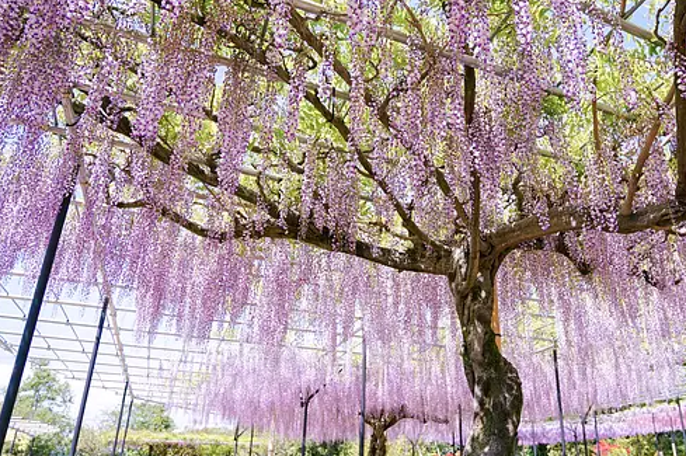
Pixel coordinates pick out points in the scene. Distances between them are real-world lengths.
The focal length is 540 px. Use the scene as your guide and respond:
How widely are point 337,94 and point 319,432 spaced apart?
45.1 feet

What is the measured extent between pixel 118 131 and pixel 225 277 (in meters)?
2.30

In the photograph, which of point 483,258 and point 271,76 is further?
point 483,258

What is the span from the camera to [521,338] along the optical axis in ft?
33.3

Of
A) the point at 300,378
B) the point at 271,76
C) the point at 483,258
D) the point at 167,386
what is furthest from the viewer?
the point at 167,386

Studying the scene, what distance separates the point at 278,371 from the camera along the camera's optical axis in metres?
12.7

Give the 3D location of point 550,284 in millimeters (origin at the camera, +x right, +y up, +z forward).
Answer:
(2628, -710, 6455)

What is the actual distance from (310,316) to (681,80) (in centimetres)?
745

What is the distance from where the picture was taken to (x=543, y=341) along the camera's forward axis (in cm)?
1163

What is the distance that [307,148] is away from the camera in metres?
5.19

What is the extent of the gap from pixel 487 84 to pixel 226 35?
210 cm

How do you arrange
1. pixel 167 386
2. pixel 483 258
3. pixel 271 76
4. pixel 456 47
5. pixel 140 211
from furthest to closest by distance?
pixel 167 386 → pixel 140 211 → pixel 483 258 → pixel 271 76 → pixel 456 47

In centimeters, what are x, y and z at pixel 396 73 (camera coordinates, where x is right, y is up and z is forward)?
(44, 124, 432)

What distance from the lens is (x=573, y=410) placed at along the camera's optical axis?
14171 mm

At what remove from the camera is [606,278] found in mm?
6097

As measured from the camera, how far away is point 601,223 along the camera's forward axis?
173 inches

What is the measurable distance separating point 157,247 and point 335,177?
7.59 feet

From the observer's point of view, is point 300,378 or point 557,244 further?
point 300,378

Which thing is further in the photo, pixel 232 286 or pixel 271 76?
pixel 232 286

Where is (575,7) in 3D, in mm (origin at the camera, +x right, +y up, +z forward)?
(1464, 1386, 3204)

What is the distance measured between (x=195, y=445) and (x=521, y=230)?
826 inches

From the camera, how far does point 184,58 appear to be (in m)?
3.88

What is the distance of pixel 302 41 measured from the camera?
3.99 meters
